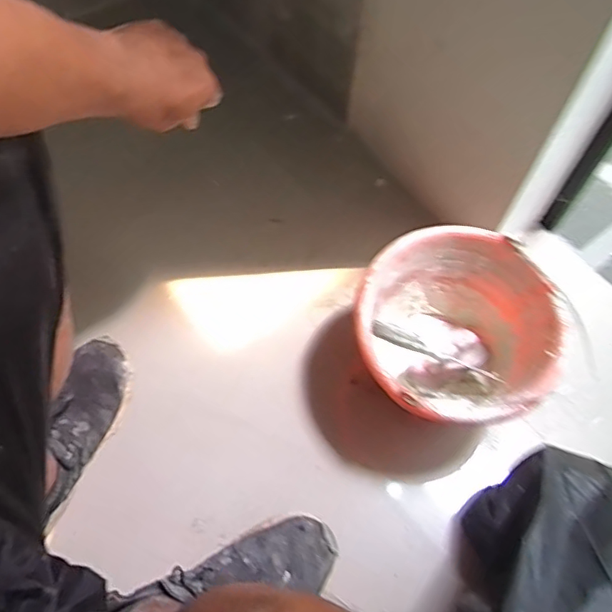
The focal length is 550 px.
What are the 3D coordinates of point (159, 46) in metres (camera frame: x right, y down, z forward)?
(-0.125, -0.222, 0.471)

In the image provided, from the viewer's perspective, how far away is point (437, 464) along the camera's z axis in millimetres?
695

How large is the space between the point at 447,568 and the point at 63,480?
1.424ft

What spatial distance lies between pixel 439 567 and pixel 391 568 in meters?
0.068

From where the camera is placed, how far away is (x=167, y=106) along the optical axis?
48.2 cm

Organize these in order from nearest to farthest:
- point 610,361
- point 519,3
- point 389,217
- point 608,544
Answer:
1. point 608,544
2. point 519,3
3. point 610,361
4. point 389,217

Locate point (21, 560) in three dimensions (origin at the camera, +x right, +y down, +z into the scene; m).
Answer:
(-0.194, 0.173, 0.377)

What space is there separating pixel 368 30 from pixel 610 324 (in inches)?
22.21

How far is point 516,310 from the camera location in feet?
2.316

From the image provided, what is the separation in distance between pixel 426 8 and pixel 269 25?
0.424 meters

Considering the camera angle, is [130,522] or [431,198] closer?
[130,522]

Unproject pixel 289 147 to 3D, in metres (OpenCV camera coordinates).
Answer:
(-0.029, -0.271, 0.945)

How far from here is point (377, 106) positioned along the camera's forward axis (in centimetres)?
83.6

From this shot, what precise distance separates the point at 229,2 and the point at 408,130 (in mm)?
505

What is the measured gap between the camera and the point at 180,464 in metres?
0.707

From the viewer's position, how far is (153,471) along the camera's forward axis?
706mm

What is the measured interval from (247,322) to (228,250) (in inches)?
4.99

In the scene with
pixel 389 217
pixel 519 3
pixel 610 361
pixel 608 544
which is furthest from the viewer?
pixel 389 217

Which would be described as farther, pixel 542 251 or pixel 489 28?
pixel 542 251

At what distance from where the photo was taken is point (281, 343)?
2.581 ft

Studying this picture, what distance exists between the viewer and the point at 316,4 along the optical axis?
88.4cm

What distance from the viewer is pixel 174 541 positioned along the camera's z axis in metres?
0.658

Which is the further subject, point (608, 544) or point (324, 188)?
point (324, 188)
